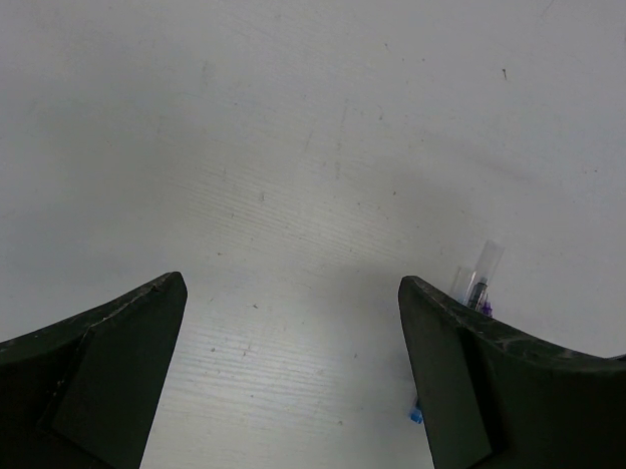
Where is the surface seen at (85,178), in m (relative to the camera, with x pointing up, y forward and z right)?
(0.036, 0.251, -0.148)

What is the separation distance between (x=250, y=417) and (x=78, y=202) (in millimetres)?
194

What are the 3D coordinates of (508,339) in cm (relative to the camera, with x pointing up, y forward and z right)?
(-2.3, 8.5, 4.2)

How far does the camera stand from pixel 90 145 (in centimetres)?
25.2

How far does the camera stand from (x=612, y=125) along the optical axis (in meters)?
0.422

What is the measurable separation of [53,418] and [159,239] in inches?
8.12

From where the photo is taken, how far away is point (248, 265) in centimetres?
28.9

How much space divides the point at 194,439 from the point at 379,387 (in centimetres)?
15.2

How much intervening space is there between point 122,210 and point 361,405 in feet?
0.783

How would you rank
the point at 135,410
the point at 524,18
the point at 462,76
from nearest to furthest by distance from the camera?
the point at 135,410
the point at 462,76
the point at 524,18

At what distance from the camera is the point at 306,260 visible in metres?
0.305

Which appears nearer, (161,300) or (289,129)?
(161,300)

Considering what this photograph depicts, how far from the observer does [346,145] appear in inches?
12.40

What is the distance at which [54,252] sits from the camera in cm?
24.6

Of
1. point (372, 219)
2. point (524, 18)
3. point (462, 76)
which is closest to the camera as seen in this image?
point (372, 219)

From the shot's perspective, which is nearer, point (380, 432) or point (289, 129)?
point (289, 129)

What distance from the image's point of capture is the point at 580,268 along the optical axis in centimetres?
41.0

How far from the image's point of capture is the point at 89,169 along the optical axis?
9.92 inches

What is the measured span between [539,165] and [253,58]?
0.289 metres

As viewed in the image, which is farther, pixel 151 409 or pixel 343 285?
pixel 343 285

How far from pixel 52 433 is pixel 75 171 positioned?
220 millimetres

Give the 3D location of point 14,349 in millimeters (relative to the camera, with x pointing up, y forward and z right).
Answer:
(-23, 75, -59)

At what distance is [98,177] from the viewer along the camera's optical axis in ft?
0.833
